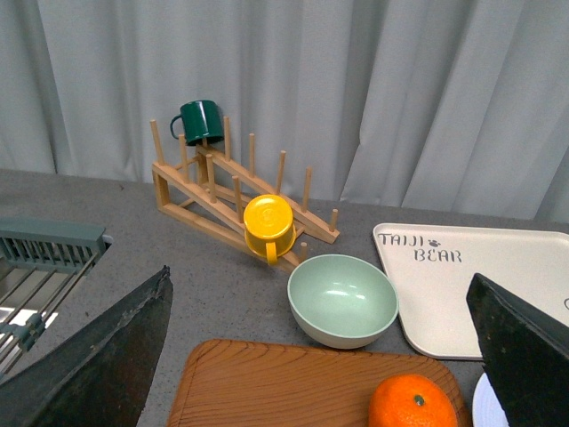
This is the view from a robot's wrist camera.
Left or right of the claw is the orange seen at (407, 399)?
Right
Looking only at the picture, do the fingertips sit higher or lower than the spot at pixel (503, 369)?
Higher
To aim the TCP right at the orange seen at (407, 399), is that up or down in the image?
Down
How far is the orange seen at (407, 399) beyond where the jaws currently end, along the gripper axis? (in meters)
Around 0.106 m
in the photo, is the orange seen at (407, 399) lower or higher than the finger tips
Lower
